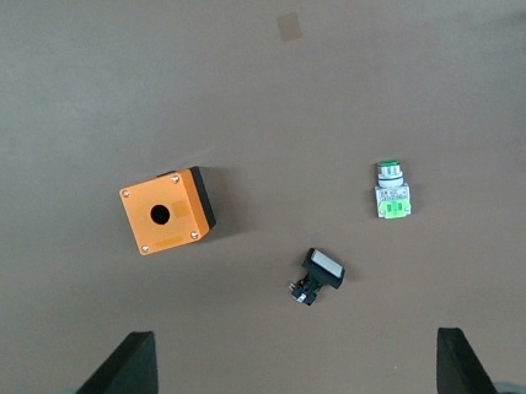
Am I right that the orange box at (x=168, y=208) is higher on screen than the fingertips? Yes.
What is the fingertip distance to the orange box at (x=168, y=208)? Approximately 0.379 m.
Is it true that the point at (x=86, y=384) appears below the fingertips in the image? Yes.
